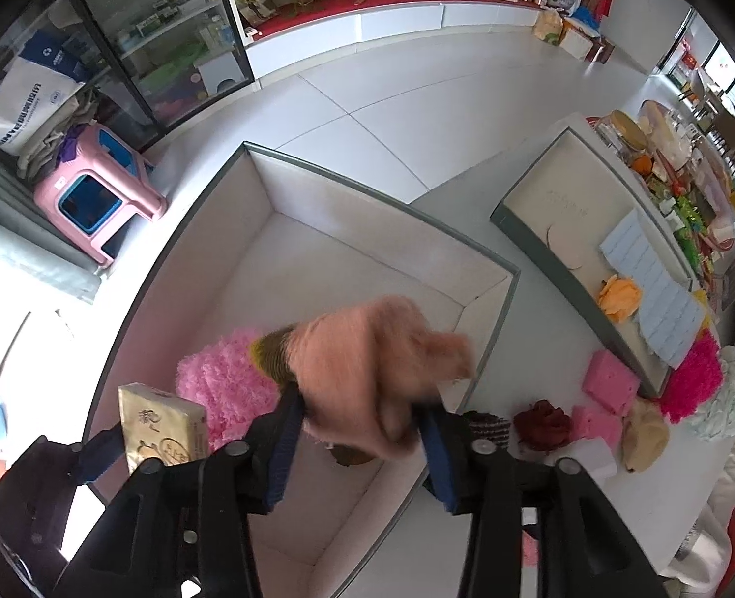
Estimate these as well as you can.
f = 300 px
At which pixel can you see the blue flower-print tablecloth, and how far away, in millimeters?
Not in this picture.
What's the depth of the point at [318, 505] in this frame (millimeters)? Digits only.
208
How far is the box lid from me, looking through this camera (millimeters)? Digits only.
283
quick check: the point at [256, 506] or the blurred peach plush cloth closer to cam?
point at [256, 506]
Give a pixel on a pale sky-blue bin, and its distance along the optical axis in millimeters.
Not in view.
